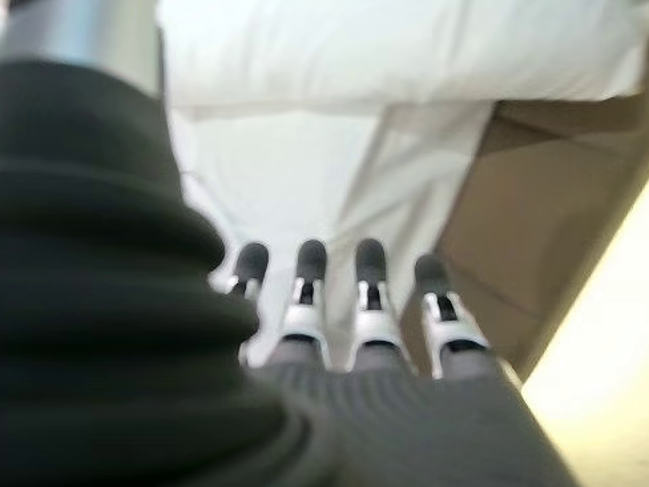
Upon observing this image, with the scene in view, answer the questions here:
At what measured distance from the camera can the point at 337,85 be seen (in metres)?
0.496

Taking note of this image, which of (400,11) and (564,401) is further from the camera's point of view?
(564,401)

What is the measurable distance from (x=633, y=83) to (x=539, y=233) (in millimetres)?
188

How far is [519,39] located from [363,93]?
171 mm

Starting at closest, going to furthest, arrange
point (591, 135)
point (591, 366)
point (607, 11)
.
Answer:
point (607, 11) → point (591, 135) → point (591, 366)

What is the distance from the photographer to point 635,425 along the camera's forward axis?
23.64 inches

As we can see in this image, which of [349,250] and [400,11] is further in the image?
[349,250]

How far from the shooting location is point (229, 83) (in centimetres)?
66.2

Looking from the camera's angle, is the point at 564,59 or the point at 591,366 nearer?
the point at 564,59

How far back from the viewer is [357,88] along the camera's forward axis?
0.478m

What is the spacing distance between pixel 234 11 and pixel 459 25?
0.374 meters

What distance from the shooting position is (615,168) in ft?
1.538

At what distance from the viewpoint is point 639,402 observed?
60.0 centimetres

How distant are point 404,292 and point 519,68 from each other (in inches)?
13.49

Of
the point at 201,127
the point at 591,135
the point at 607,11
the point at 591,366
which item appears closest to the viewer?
the point at 607,11

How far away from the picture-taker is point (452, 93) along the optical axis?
0.437 m

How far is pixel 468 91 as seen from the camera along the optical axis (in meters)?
0.428

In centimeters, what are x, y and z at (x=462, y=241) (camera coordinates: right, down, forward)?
(18.9, -0.5, 58.0)

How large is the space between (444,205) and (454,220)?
0.080 feet

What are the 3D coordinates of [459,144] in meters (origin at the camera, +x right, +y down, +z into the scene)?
(0.185, -0.137, 0.559)

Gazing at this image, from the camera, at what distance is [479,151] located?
0.567 m

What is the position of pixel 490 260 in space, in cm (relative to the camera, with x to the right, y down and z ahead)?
(21.5, 1.9, 55.4)

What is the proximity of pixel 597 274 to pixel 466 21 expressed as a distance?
0.353 metres
